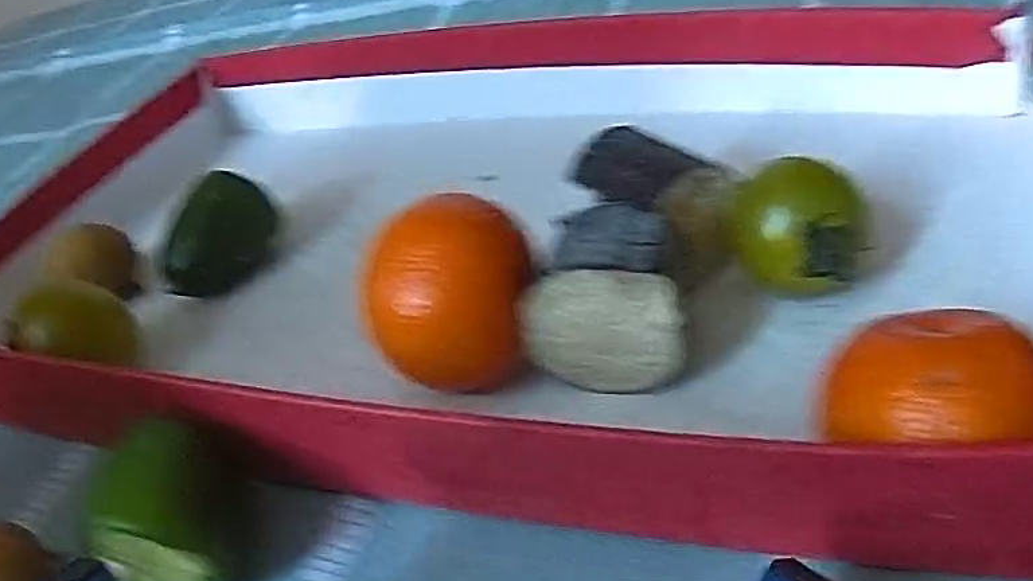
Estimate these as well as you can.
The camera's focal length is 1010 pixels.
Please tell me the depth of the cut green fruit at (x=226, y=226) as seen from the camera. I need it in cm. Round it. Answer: Around 29 cm
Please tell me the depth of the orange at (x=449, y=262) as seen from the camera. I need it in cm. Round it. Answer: Around 21 cm
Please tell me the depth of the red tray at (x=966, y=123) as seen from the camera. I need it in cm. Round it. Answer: Around 28 cm
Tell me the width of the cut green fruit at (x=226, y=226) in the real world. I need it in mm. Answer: Around 30 mm
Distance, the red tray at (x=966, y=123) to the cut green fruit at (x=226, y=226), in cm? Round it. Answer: Around 23 cm
